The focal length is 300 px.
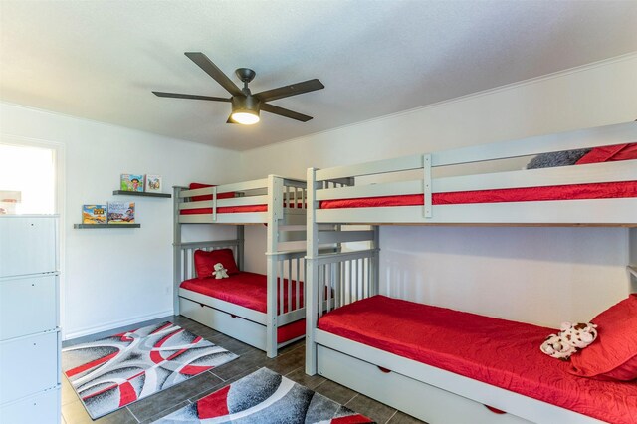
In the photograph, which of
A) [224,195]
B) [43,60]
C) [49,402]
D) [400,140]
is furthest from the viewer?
[224,195]

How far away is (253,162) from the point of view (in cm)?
479

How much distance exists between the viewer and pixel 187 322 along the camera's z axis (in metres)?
3.79

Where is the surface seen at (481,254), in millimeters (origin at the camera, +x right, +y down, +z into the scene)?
(1426, 371, 2631)

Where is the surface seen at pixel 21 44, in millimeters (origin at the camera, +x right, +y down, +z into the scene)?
(-1911, -1079, 1931)

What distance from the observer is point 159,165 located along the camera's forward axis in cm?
403

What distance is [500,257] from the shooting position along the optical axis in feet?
8.32

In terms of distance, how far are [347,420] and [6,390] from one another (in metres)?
1.83

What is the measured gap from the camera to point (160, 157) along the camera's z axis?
4047 millimetres

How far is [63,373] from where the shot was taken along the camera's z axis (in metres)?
2.57

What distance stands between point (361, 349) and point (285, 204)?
1704 millimetres

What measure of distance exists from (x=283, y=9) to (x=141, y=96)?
71.5 inches

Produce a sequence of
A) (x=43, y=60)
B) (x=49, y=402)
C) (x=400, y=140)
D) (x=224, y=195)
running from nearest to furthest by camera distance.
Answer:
(x=49, y=402) < (x=43, y=60) < (x=400, y=140) < (x=224, y=195)

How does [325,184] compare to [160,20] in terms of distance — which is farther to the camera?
[325,184]

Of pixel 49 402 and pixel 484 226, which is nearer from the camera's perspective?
pixel 49 402

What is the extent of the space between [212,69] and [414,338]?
2124 mm

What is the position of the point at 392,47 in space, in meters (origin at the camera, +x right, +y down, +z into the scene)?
(0.49, -1.10, 2.00)

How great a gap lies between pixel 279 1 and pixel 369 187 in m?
1.25

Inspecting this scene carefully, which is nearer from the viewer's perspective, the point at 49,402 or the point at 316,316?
the point at 49,402

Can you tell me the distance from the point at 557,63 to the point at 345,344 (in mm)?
2583

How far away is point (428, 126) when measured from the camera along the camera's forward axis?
3.01 m

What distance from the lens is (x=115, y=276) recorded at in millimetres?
3652

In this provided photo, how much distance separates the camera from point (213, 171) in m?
4.63
